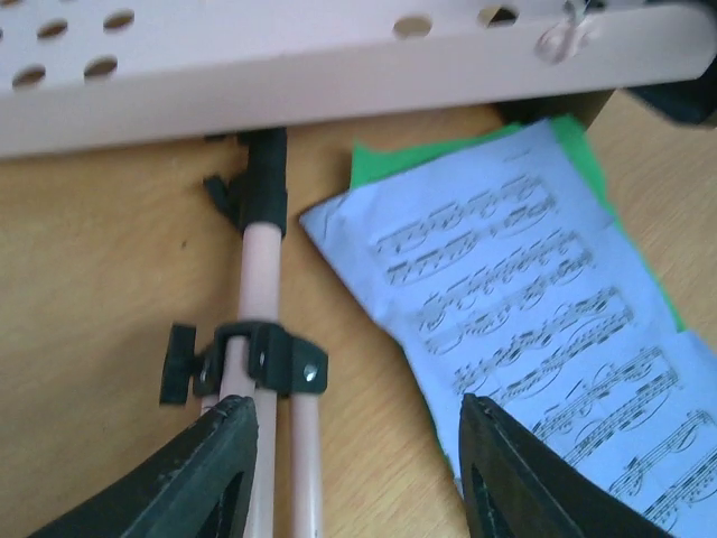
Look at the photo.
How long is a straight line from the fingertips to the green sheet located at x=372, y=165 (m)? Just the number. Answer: 0.220
